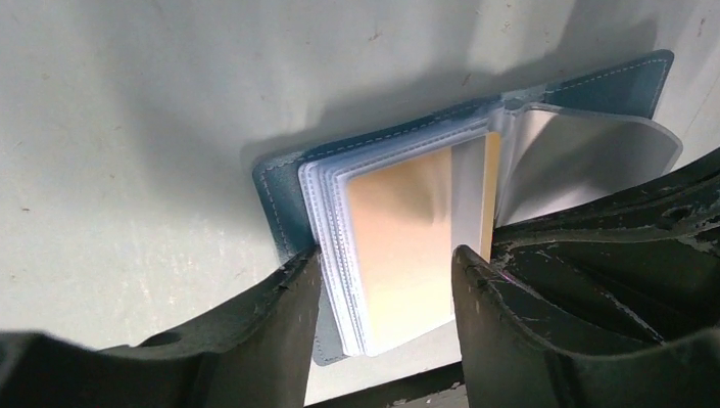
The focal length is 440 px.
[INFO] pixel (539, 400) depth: 0.060 meters.
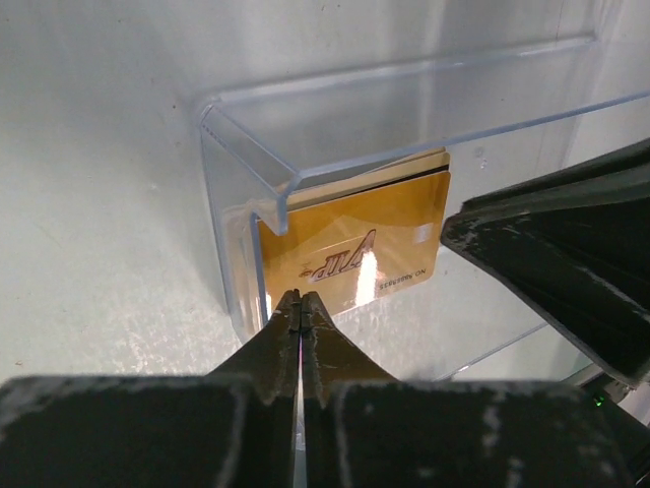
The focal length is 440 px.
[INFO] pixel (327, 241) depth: 0.153 meters.
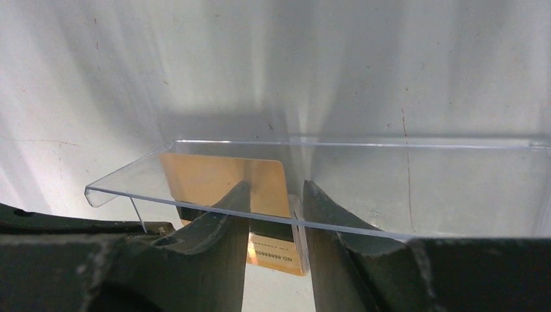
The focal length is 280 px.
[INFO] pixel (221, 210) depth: 0.104 meters.
